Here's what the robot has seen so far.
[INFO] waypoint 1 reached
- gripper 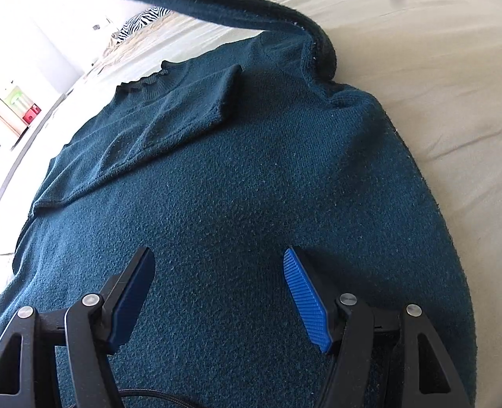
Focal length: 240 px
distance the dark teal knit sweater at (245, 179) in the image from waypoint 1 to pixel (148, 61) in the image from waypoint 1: 0.506 m.
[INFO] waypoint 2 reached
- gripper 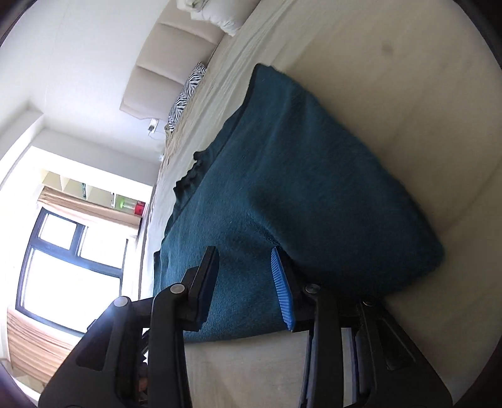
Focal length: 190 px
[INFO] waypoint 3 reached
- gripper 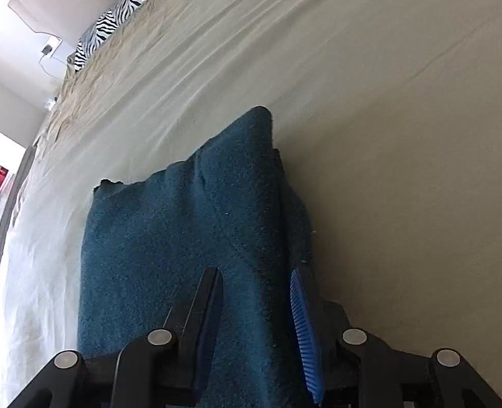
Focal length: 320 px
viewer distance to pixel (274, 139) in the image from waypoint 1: 0.167 m.
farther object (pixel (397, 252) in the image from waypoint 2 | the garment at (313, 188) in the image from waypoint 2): The garment at (313, 188) in the image from waypoint 2.
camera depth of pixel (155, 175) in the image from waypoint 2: 2.186 m.
